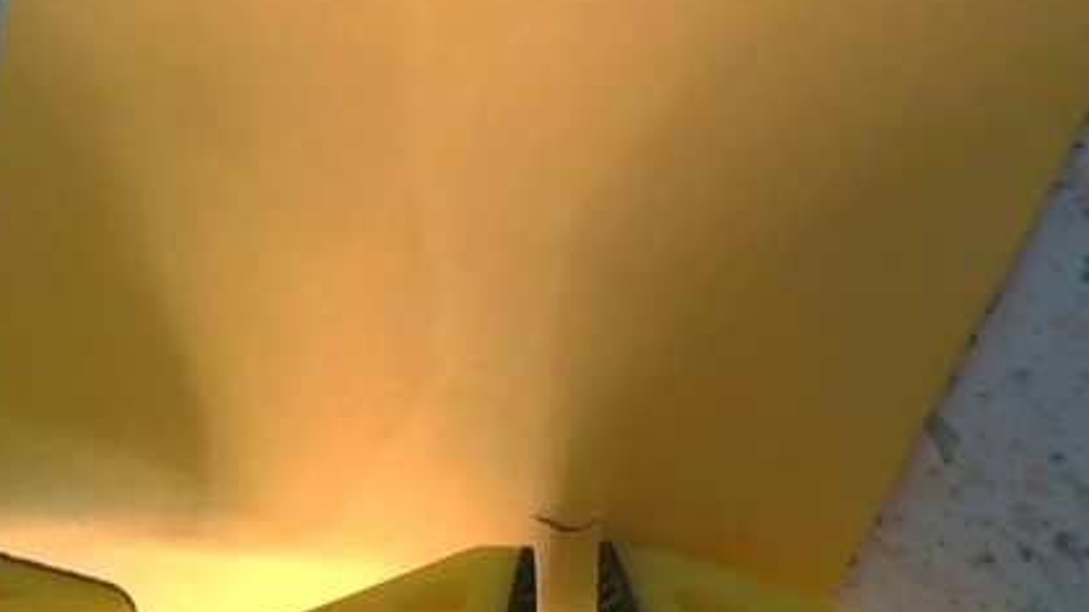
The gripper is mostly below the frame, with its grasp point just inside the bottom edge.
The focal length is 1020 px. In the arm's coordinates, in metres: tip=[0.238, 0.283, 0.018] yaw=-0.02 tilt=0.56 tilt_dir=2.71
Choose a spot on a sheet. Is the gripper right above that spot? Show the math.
Sheet: pixel (576, 29)
Going straight down, the gripper lands at: (591, 573)
Offset right in the picture ≈ -0.001 m
Offset up in the picture ≈ 0.051 m
Picture right, in the arm's axes = (cos(yaw), sin(yaw)) = (cos(-0.02), sin(-0.02)) = (1.000, -0.020)
Picture up, in the arm's axes = (-sin(yaw), cos(yaw)) = (0.020, 1.000)
Move = offset right × picture right + offset up × picture up = -0.001 × (1.000, -0.020) + 0.051 × (0.020, 1.000) = (0.000, 0.051) m
Goal = tip + move = (0.238, 0.283) + (0.000, 0.051) = (0.238, 0.334) m
Distance to move = √(0.000² + 0.051²) = 0.051 m
Lined up (within 0.02 m)? 0.051 ≥ 0.02, so no
